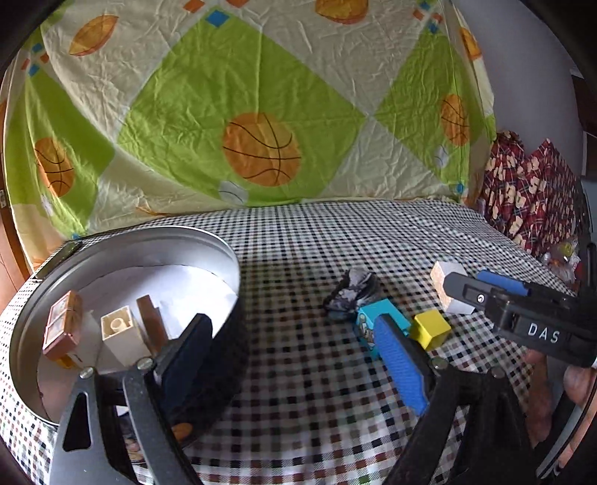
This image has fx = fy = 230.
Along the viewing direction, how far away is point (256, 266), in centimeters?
about 29.7cm
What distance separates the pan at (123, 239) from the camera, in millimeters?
about 247mm
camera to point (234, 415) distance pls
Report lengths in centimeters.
about 12.9cm
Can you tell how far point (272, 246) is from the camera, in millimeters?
about 343mm
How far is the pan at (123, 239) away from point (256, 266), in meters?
about 0.190m
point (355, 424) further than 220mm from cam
no
